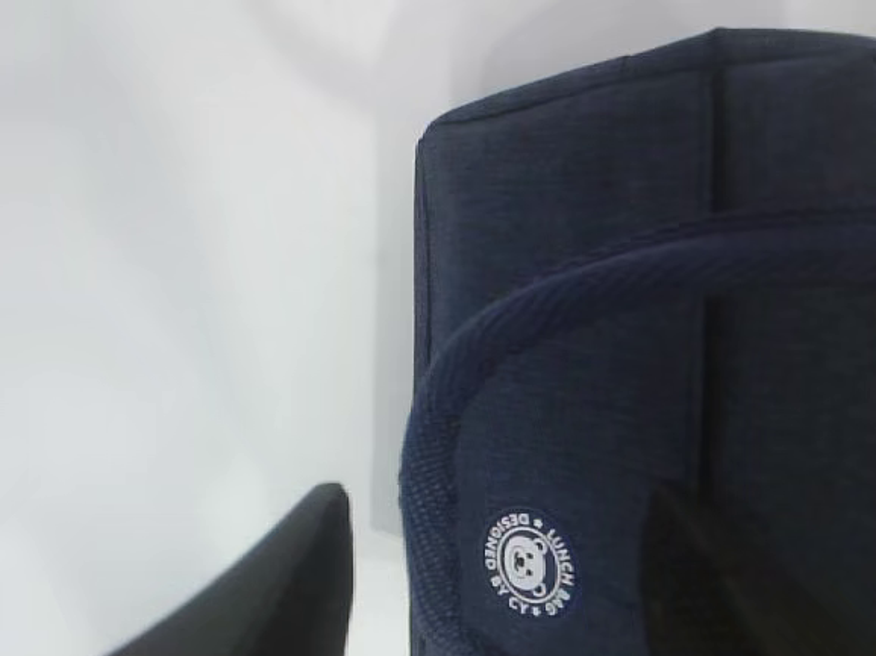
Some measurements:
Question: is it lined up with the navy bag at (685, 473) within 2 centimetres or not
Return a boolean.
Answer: False

